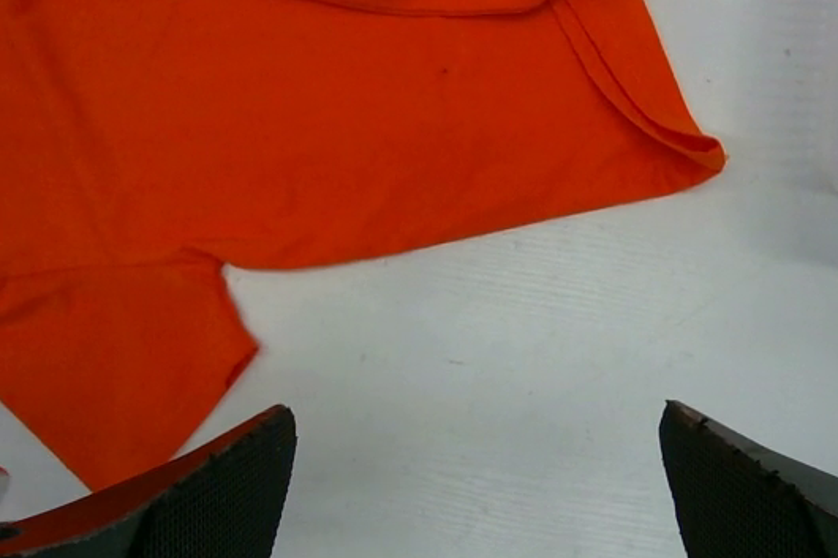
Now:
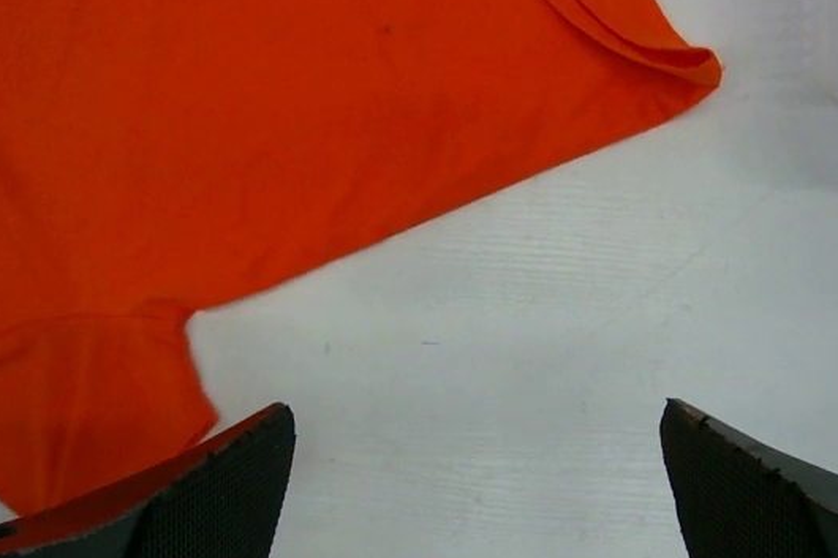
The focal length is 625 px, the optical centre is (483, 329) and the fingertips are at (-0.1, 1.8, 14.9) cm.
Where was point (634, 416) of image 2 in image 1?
[632, 448]
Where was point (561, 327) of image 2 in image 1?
[575, 360]
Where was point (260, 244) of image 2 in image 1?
[299, 236]
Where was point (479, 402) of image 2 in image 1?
[494, 420]
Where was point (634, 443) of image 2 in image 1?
[630, 472]
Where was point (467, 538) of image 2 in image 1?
[472, 545]
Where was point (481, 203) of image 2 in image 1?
[507, 237]
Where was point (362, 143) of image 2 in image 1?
[406, 164]
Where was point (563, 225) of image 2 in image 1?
[586, 270]
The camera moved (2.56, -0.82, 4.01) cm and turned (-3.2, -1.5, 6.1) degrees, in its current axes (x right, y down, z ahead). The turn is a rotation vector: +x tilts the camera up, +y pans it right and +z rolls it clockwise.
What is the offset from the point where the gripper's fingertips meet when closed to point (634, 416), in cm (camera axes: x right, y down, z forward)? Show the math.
Same point in image 1: (632, 448)
Lens distortion: small
Corrected for the turn = (632, 448) rotated by (3.2, 1.5, -6.1) degrees = (658, 396)
Disparity in x = 658 - 634 = 24 px
Pixels from centre = 658 - 483 = 175 px
Depth = (focal length * move right - pixels from centre * move ahead) / disparity = (625 * 2.56 - 175 * 4.01) / 24 = (1600 - 701.75) / 24 = 898.25 / 24 = 37.4 cm
Right of the camera = (x - centre x) * depth / focal length = (634 - 483) * 37.4 / 625 = 9.0 cm
Down from the camera = (y - centre y) * depth / focal length = (416 - 329) * 37.4 / 625 = 5.2 cm
Offset = (right, down, depth) - fingertips = (9.0, 5.2, 37.4) - (-0.1, 1.8, 14.9) = (9.1, 3.4, 22.5) cm
Between the fingers? no
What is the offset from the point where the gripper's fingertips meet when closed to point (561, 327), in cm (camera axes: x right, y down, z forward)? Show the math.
Same point in image 1: (575, 360)
Lens distortion: small
Corrected for the turn = (575, 360) rotated by (3.2, 1.5, -6.1) degrees = (593, 314)
Disparity in x = 593 - 561 = 32 px
Pixels from centre = 593 - 483 = 110 px
Depth = (focal length * move right - pixels from centre * move ahead) / disparity = (625 * 2.56 - 110 * 4.01) / 32 = (1600 - 441.1) / 32 = 1158.9 / 32 = 36.2 cm
Right of the camera = (x - centre x) * depth / focal length = (561 - 483) * 36.2 / 625 = 4.5 cm
Down from the camera = (y - centre y) * depth / focal length = (327 - 329) * 36.2 / 625 = -0.1 cm
Offset = (right, down, depth) - fingertips = (4.5, -0.1, 36.2) - (-0.1, 1.8, 14.9) = (4.6, -1.9, 21.3) cm
Between the fingers? no
